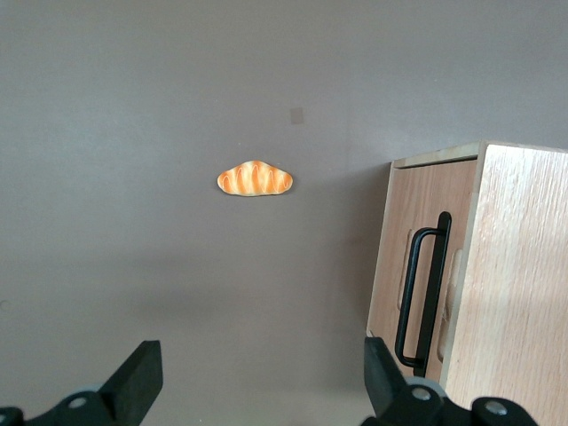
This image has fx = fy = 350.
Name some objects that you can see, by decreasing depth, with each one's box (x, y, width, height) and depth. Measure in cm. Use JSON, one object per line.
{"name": "orange bread", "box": [217, 161, 76, 35], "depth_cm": 61.6}
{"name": "light wooden cabinet", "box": [367, 141, 201, 283], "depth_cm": 33.2}

